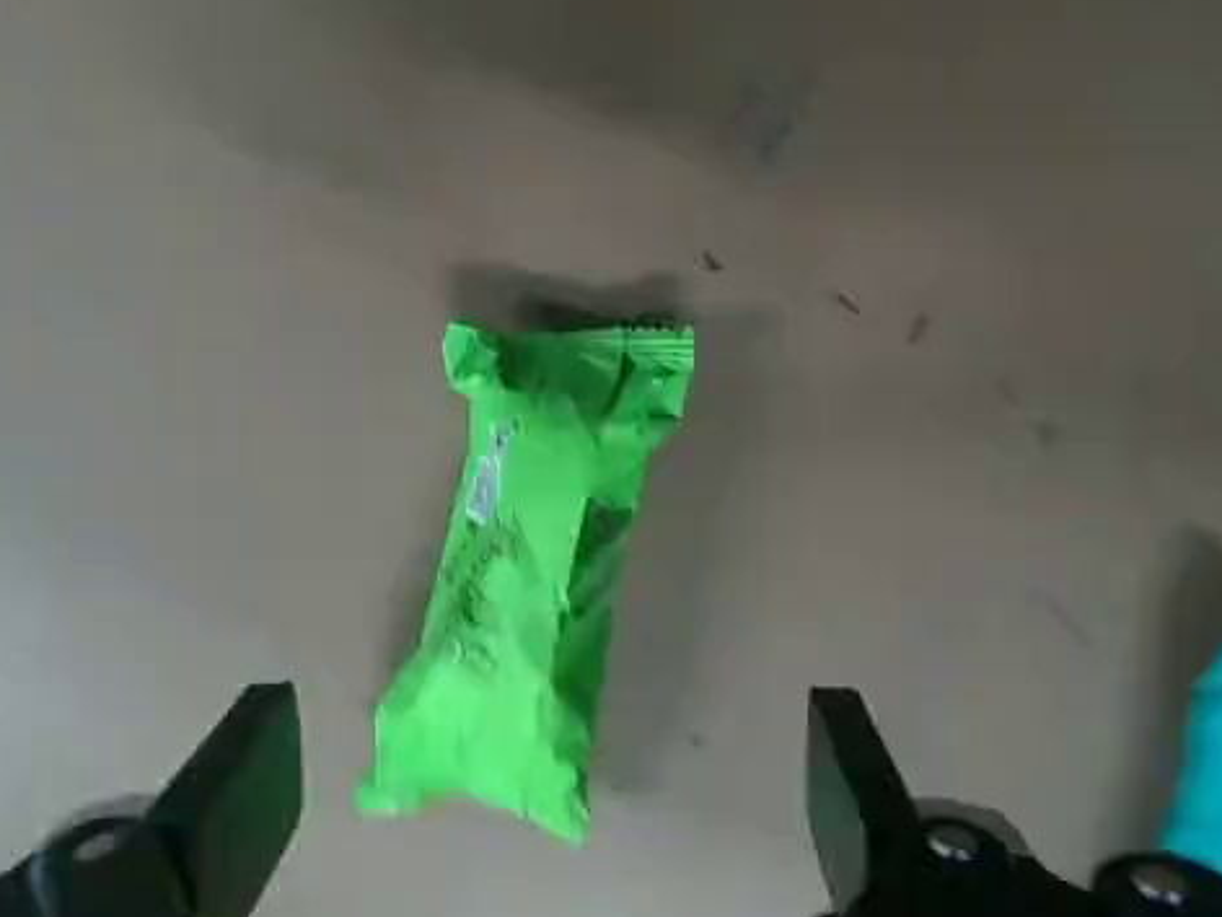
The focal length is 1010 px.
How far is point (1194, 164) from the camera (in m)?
0.257
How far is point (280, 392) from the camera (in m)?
0.261
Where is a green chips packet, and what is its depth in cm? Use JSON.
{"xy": [488, 716], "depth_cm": 22.3}
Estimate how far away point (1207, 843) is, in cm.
22.7
